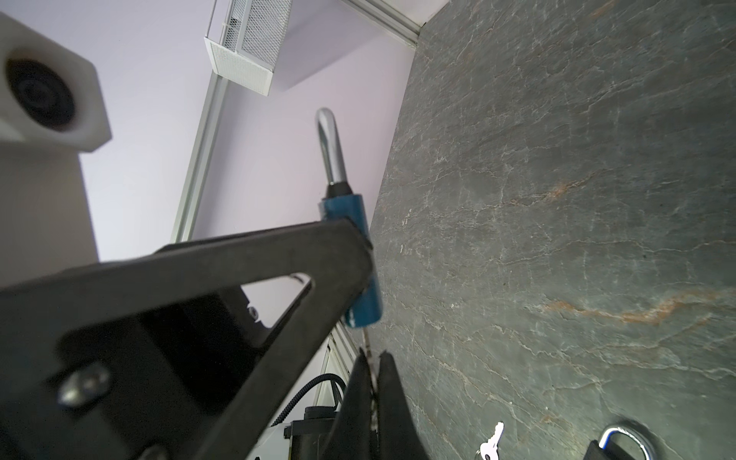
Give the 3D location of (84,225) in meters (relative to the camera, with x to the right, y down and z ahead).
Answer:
(-0.112, 0.002, 0.100)

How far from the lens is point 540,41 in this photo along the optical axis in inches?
11.98

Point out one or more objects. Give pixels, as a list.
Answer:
- thin key (367, 342)

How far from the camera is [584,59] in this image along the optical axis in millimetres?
253

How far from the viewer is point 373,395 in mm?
76

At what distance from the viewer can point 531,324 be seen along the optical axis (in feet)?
0.799

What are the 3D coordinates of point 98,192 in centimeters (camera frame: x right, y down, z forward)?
(-51.2, -5.1, 48.1)

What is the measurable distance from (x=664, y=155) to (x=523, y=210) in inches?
4.24

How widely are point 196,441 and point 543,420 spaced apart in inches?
10.43

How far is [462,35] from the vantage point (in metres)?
0.455

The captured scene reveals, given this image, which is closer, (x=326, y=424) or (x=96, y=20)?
(x=326, y=424)

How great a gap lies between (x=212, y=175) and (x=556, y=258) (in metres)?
0.610

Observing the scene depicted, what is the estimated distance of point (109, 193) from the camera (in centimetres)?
48.7

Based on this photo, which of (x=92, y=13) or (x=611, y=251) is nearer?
(x=611, y=251)

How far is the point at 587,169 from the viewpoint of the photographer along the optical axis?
0.229 metres

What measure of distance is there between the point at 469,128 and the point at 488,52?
0.360ft

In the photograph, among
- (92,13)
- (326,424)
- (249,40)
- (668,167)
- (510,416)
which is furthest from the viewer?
(92,13)

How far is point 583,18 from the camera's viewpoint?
0.262m
